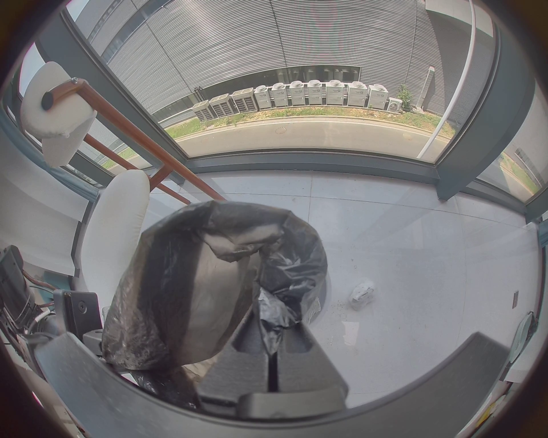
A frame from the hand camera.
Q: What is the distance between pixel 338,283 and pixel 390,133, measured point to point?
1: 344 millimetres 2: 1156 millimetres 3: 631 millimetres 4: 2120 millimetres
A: 3
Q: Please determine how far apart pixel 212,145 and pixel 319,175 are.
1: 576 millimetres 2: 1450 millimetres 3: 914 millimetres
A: 1
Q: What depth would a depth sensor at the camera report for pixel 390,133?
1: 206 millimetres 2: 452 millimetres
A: 2
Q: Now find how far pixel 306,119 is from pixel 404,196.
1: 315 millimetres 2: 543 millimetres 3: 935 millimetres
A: 2
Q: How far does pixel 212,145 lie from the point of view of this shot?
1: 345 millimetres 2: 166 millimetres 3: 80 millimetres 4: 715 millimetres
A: 4
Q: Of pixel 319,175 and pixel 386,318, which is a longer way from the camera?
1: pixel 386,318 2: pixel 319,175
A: 2
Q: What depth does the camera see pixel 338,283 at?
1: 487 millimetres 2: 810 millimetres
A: 1
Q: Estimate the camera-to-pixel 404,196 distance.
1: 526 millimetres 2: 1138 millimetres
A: 1
